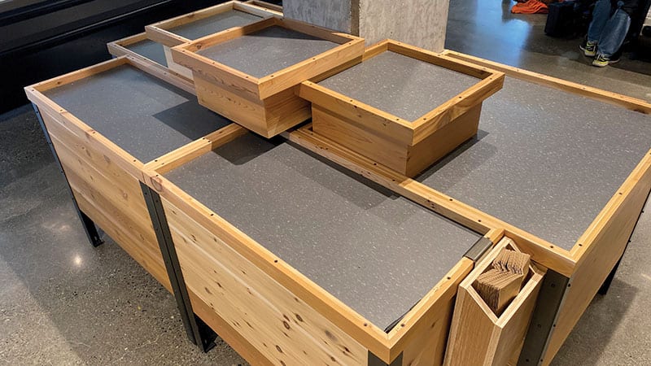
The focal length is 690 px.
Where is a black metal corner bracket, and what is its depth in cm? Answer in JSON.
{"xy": [176, 273], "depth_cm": 234.1}
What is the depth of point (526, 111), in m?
2.353
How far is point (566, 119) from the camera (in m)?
2.288
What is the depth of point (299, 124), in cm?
233.7
